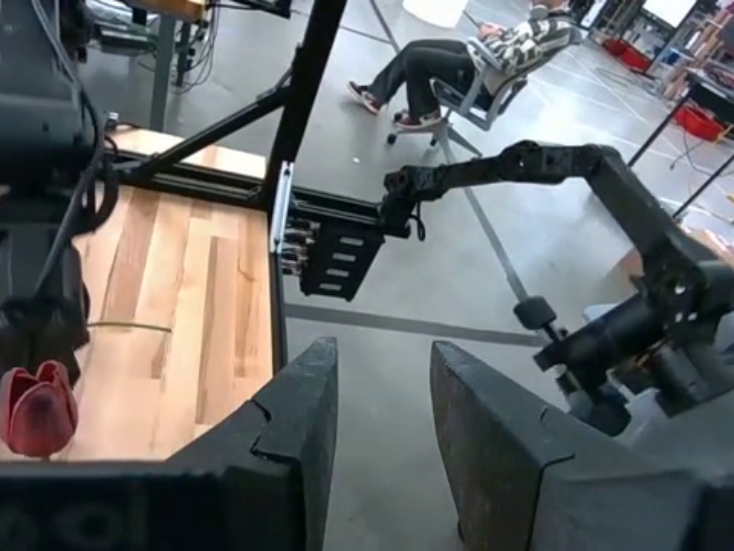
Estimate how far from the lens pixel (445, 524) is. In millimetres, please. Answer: 1521
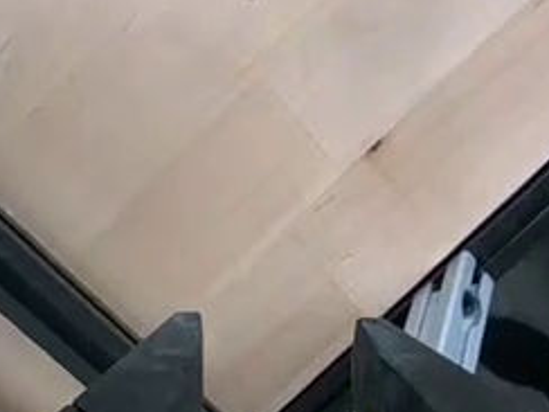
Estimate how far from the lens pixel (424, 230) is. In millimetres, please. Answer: 273
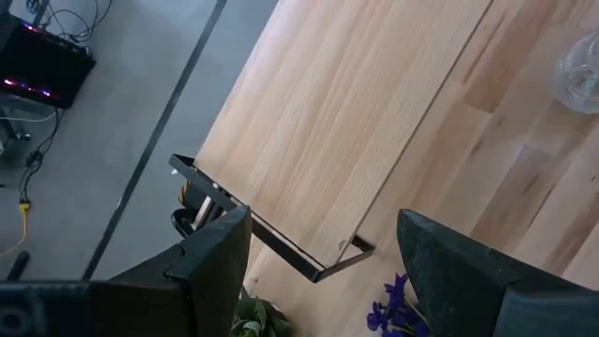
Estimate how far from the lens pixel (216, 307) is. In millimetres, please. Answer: 75
